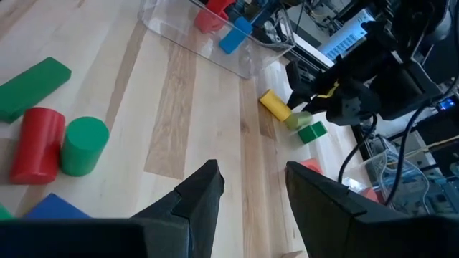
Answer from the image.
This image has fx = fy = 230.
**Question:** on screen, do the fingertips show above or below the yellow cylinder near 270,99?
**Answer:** below

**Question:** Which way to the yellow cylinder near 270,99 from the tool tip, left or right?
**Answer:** right

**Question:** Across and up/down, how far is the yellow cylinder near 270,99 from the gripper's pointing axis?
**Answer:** 5.5 centimetres to the right; 4.6 centimetres down

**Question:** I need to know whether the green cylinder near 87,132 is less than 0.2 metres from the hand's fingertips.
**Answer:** yes

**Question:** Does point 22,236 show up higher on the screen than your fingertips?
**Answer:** no

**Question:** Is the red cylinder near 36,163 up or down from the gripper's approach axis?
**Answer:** down

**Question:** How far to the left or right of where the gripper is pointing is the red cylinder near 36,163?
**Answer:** 16.3 centimetres to the left

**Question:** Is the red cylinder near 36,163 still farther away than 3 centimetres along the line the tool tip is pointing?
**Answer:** yes

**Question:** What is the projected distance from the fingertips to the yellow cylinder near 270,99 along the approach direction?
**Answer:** 33.1 centimetres

